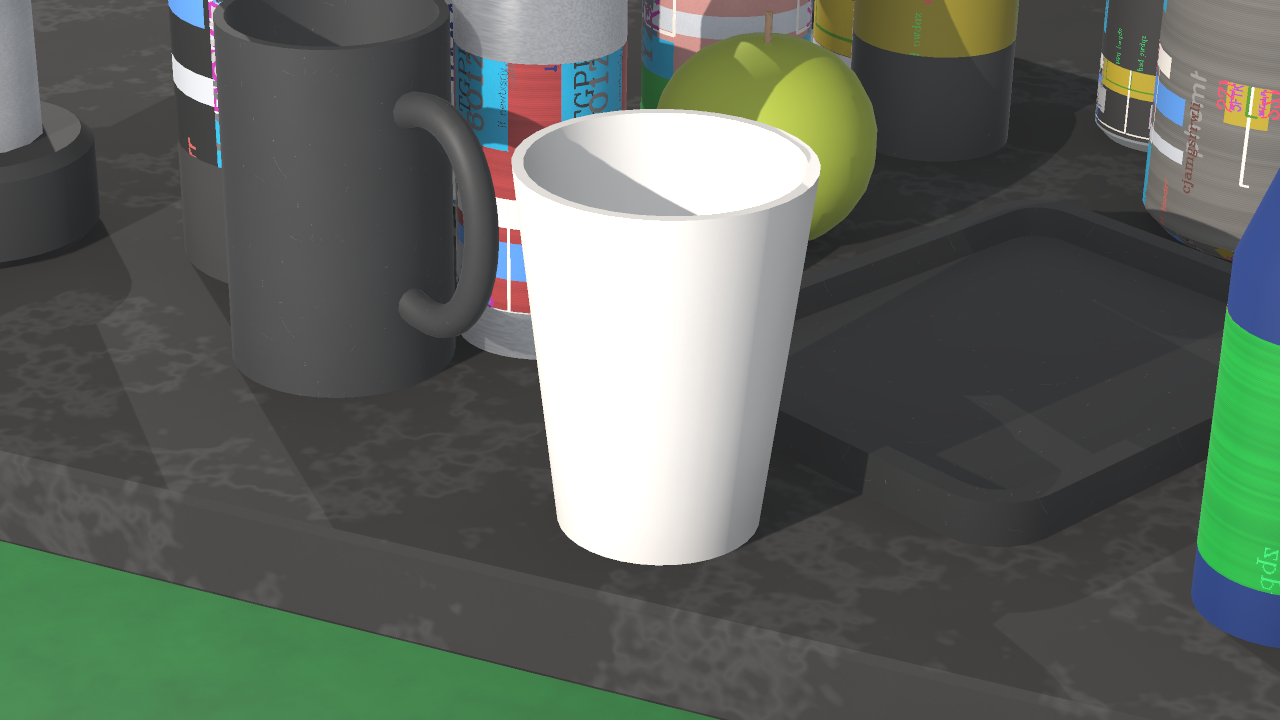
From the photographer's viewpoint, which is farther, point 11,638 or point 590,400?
point 11,638

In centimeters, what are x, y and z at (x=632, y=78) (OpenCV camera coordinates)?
(-0.3, -11.2, 101.6)

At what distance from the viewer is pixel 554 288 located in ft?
2.102

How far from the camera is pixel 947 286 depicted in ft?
2.721

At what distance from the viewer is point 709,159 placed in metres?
0.686

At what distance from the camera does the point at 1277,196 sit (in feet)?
1.989

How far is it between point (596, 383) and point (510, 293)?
13.3 centimetres

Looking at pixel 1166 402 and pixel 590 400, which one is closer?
pixel 590 400

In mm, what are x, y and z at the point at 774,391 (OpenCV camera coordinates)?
(35, 8, 663)

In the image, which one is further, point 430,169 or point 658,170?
point 430,169

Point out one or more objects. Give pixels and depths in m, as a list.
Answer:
- mug [347,194]: 0.729 m

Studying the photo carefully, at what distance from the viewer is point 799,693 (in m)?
0.644

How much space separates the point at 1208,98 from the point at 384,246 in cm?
28.3

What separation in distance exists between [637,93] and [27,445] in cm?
34.9

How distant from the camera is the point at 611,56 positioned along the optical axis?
0.752 m

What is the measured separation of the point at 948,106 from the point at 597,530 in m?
0.317

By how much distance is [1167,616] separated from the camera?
2.138ft

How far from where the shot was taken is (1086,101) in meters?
1.000
